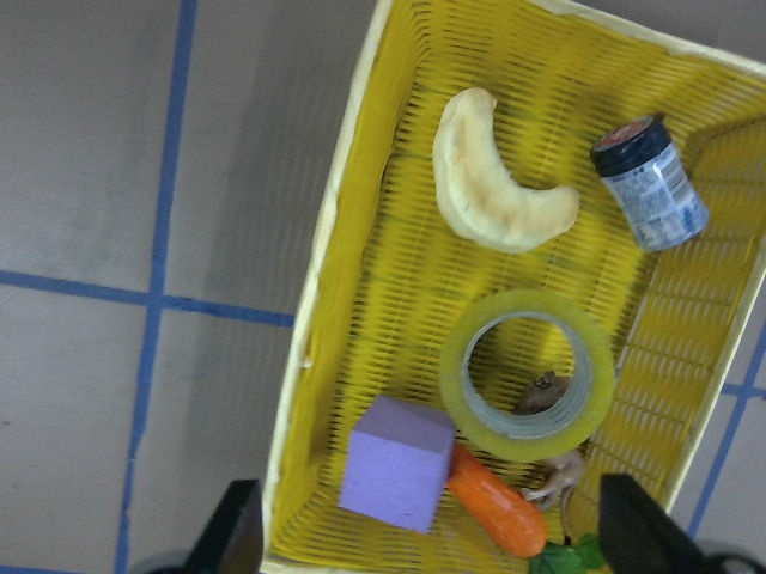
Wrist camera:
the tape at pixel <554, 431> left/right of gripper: right
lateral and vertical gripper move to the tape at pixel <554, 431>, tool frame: right 95 mm, down 53 mm
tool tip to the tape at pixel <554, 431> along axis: 191 mm
